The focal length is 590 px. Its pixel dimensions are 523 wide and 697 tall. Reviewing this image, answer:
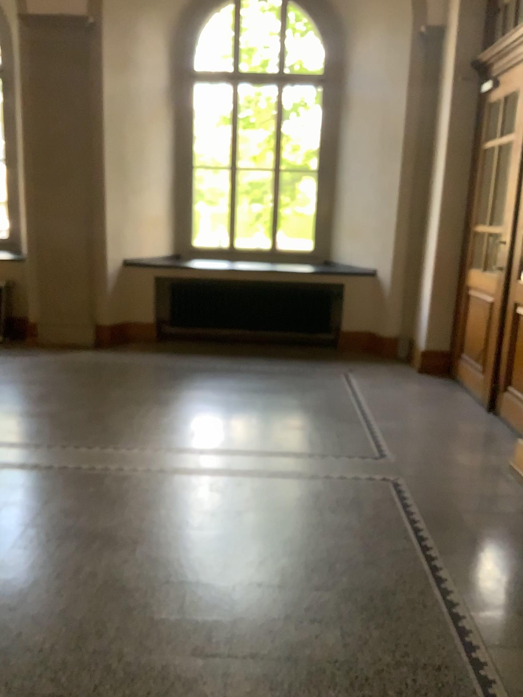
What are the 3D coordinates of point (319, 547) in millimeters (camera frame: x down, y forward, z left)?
(932, 2664, -263)

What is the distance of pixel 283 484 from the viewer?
3273 millimetres

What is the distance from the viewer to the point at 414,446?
3.88 meters

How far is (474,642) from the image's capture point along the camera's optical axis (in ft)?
6.88

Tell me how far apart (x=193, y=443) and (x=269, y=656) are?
1.91 m

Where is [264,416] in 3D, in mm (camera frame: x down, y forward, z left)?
(557, 4336, -28)

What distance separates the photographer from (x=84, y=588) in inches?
91.0

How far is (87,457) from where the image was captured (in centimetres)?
355

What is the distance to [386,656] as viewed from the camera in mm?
2010

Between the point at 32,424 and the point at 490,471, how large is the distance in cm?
300

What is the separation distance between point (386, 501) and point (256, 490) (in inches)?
27.5

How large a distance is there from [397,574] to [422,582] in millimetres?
104

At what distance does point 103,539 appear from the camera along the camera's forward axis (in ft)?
8.73

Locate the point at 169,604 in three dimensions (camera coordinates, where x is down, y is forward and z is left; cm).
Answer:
(100, 224, 35)

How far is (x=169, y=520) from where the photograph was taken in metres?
2.86

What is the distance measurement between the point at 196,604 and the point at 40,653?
1.84 ft

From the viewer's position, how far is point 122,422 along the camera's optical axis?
4.15 meters
